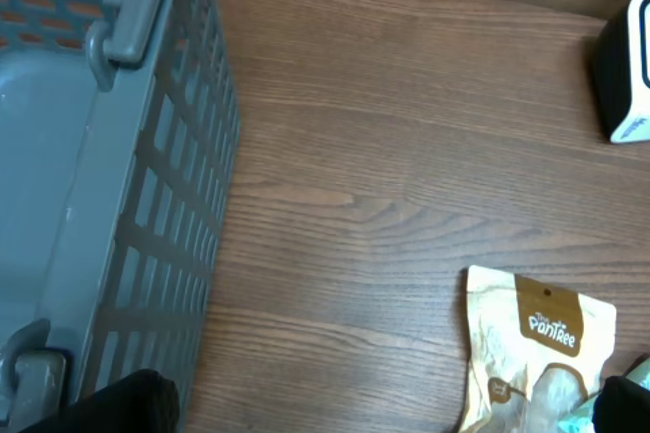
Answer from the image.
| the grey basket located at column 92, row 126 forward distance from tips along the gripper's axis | 9 centimeters. |
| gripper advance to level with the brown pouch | 23 centimeters. |
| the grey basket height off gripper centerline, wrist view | Up 4 centimeters. |
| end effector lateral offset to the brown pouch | Right 13 centimeters. |
